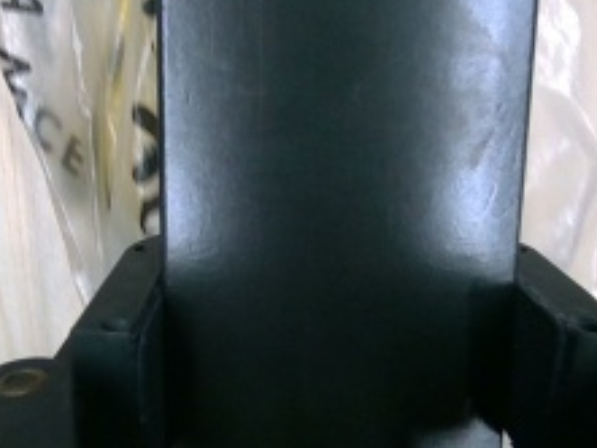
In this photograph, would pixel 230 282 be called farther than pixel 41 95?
No

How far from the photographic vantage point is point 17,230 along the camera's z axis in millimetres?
235

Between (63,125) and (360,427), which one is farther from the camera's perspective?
(63,125)

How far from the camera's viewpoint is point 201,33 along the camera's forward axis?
0.258 feet

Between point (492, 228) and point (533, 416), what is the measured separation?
26 mm

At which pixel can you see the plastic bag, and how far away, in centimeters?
[60,90], 21.3 centimeters

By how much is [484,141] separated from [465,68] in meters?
0.010

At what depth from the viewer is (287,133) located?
0.265 feet

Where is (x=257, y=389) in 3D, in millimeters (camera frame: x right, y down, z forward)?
(-6, 24, 85)

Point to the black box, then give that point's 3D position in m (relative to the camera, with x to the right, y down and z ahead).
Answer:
(347,160), at (0.007, -0.009, 0.081)

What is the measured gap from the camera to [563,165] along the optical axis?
0.842 ft

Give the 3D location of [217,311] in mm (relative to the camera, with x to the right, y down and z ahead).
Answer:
(-12, 13, 83)

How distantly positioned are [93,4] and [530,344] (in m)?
0.194

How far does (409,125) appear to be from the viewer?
8.1cm

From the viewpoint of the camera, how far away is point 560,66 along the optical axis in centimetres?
25.3

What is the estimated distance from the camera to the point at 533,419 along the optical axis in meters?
0.079

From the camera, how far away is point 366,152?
8.1cm

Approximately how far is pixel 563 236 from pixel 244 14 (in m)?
0.220

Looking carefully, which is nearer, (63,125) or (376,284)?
(376,284)
